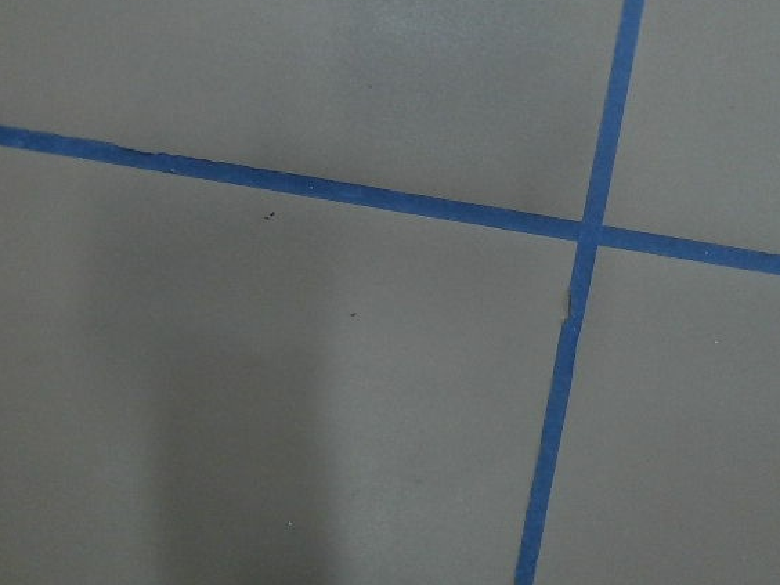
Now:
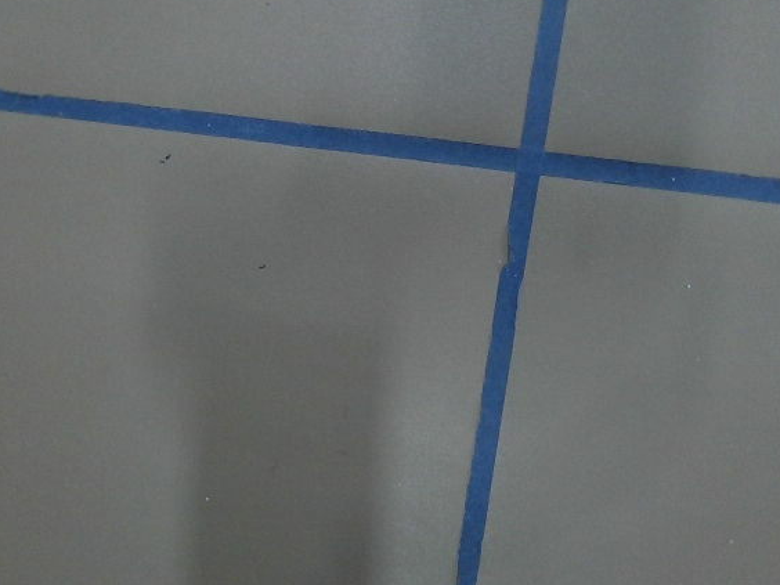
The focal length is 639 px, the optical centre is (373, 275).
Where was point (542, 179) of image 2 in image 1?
[600, 248]
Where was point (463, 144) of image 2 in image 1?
[534, 215]
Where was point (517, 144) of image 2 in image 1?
[580, 218]
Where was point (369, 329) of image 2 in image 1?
[445, 372]
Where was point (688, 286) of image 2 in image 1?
[716, 343]
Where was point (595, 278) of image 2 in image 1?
[640, 334]
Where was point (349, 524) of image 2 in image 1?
[419, 546]
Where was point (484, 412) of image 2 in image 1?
[543, 447]
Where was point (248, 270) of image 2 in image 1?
[339, 316]
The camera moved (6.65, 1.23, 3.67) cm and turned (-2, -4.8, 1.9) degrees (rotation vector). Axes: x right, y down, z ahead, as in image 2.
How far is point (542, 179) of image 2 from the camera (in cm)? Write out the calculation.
Same point in image 1: (600, 248)
Lens distortion: small
Without the rotation = (600, 248) rotated by (2, 4.8, -1.9) degrees = (661, 216)
Parallax in x = 661 - 542 = 119 px
Pixels from centre = 661 - 373 = 288 px
Depth = (focal length · move right - pixels from centre · move ahead) / parallax = (639 · 6.65 - 288 · 3.67) / 119 = (4249.35 - 1056.96) / 119 = 3192.39 / 119 = 26.8 cm
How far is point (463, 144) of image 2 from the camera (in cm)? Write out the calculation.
Same point in image 1: (534, 215)
Lens distortion: small
Without the rotation = (534, 215) rotated by (2, 4.8, -1.9) degrees = (591, 184)
Parallax in x = 591 - 463 = 128 px
Pixels from centre = 591 - 373 = 218 px
Depth = (focal length · move right - pixels from centre · move ahead) / parallax = (639 · 6.65 - 218 · 3.67) / 128 = (4249.35 - 800.06) / 128 = 3449.29 / 128 = 26.9 cm
